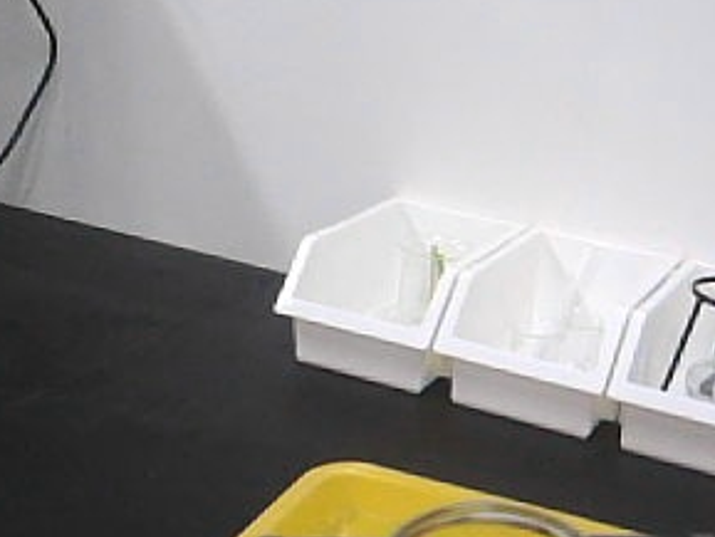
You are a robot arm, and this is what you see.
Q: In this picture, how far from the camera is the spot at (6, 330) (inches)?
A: 47 in
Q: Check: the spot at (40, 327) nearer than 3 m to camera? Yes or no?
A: Yes
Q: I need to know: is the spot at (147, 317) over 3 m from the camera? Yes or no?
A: No
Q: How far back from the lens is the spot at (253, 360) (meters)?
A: 1.16 m
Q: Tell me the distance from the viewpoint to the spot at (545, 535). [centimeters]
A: 11 cm
